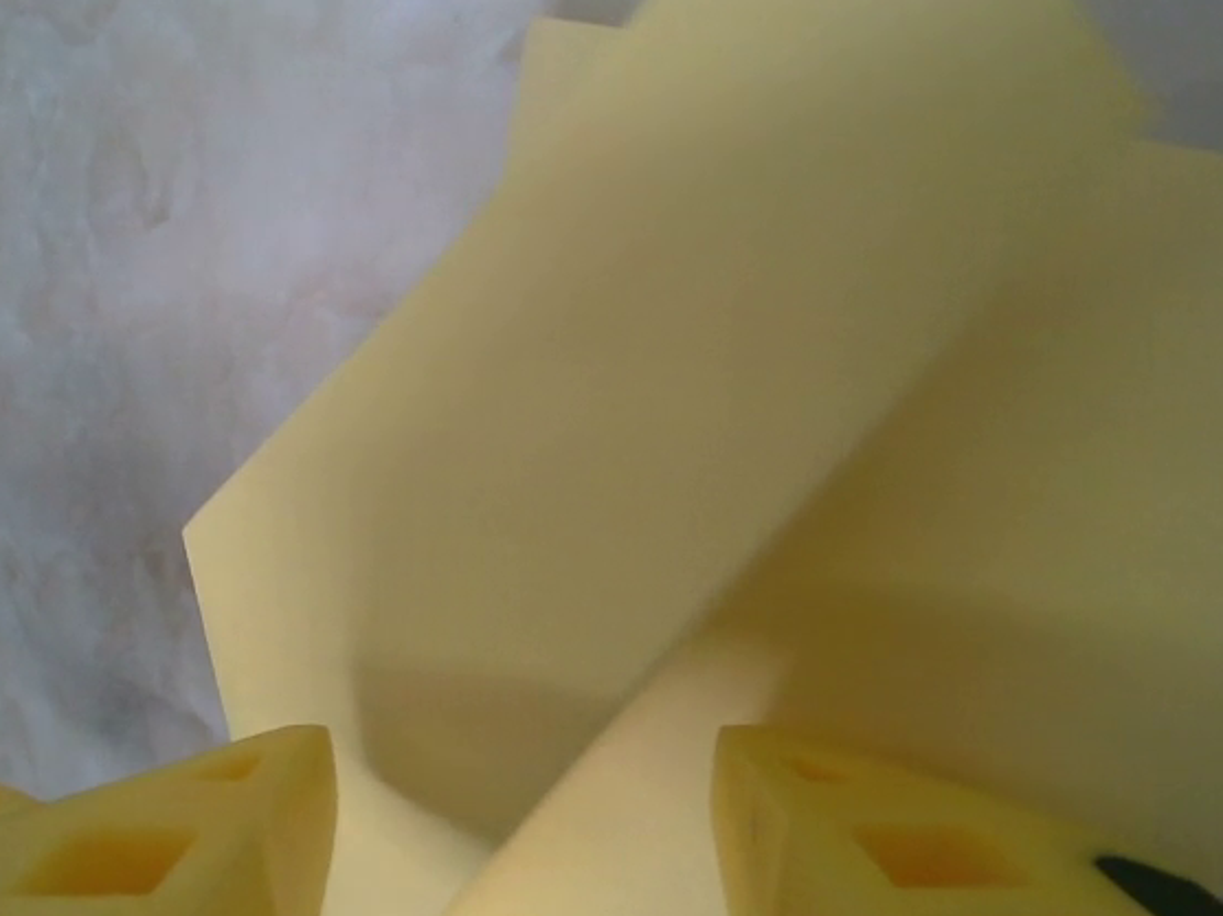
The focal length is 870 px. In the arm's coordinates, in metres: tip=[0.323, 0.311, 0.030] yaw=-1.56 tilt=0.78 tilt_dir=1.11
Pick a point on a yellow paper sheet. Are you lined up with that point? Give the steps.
Yellow paper sheet: at (991, 611)
Spot straight below the gripper: (629, 706)
Offset right in the picture ~ 0.040 m
Offset up in the picture ~ 0.022 m
Picture right, in the arm's axes = (cos(yaw), sin(yaw)) = (cos(-1.56), sin(-1.56)) = (0.011, -1.000)
Picture up, in the arm's axes = (-sin(yaw), cos(yaw)) = (1.000, 0.011)
Move = offset right * picture right + offset up * picture up = 0.040 * (0.011, -1.000) + 0.022 * (1.000, 0.011) = (0.022, -0.040) m
New position = tip + move = (0.323, 0.311) + (0.022, -0.040) = (0.345, 0.271) m
Distance to move = sqrt(0.022**2 + (-0.040)**2) = 0.046 m
Lined up (within 0.02 m)? 0.046 >= 0.02, so no
